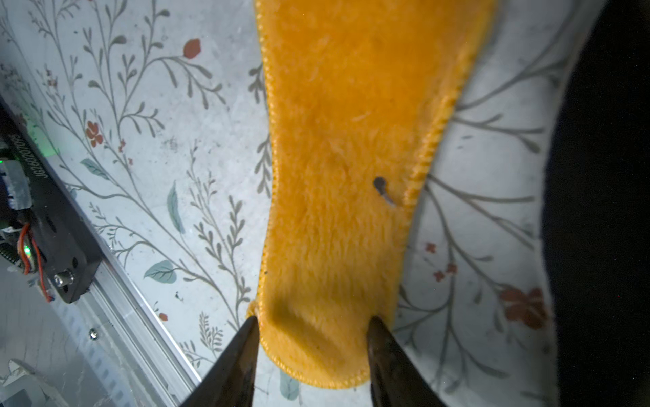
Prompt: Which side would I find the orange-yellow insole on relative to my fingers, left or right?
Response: right

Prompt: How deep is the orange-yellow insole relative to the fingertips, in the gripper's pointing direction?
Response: about 2.4 cm

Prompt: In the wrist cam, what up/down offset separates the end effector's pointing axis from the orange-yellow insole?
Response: 9.1 cm up

